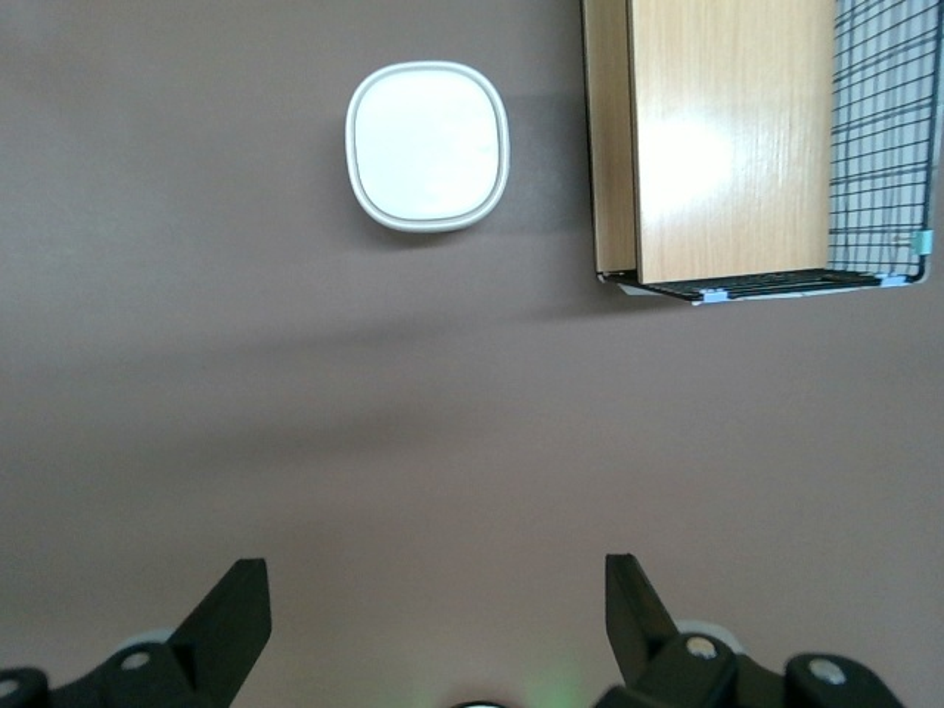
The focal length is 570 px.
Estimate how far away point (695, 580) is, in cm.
69.0
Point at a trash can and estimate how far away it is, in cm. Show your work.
Position in the image: (429, 145)
Edge pixels: (427, 62), (427, 232)
Size in the image = 232 - 62 = 170 px
Real size: about 13.2 cm
Distance from the camera = focal length * real size / size in the image = 570 * 13.2 / 170 = 44.3 cm
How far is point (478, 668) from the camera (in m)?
0.701
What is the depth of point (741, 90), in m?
0.432
